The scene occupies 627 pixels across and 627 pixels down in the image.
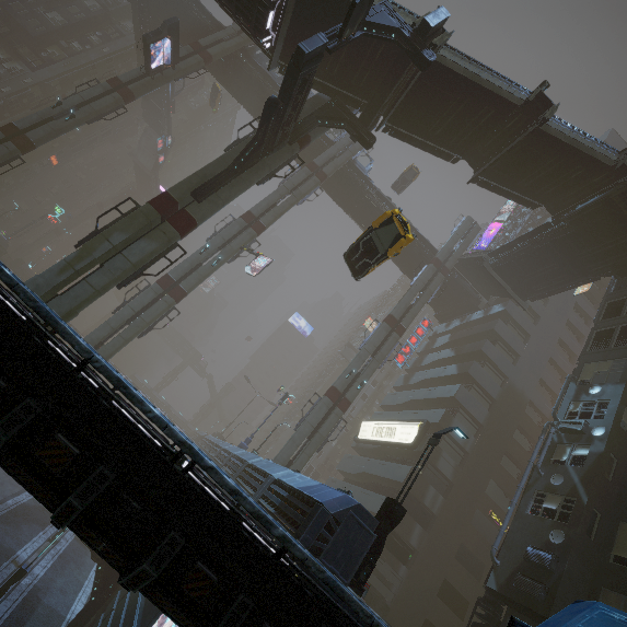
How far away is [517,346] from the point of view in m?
36.1

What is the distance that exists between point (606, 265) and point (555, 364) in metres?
16.1

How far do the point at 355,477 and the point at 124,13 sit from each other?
72888mm

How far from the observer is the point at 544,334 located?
3806 cm

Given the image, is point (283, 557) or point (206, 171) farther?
point (206, 171)

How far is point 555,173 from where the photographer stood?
74.6ft

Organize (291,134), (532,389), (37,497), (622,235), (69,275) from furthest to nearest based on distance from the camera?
(532,389), (622,235), (291,134), (69,275), (37,497)

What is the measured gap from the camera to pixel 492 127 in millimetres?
21328

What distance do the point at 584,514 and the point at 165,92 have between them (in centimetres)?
6126

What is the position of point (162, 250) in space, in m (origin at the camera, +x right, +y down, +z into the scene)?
(-7.01, -2.92, 16.00)

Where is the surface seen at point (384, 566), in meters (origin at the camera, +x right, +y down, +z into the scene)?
(5.11, 18.39, 25.25)

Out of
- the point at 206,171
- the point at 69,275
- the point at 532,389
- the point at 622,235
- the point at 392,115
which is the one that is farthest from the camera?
the point at 532,389

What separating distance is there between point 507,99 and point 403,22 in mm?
7196

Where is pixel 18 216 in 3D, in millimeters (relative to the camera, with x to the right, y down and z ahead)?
(-54237, -17782, 62647)

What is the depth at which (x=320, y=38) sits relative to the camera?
47.3ft

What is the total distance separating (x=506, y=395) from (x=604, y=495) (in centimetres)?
1797

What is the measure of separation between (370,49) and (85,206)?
7674 cm

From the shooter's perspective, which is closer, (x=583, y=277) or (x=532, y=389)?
(x=583, y=277)

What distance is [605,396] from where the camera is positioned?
19492 mm

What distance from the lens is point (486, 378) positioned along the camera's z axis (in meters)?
33.5

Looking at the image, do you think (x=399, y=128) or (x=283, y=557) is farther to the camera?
(x=399, y=128)

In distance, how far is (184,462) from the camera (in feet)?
25.6

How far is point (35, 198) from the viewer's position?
64665 millimetres
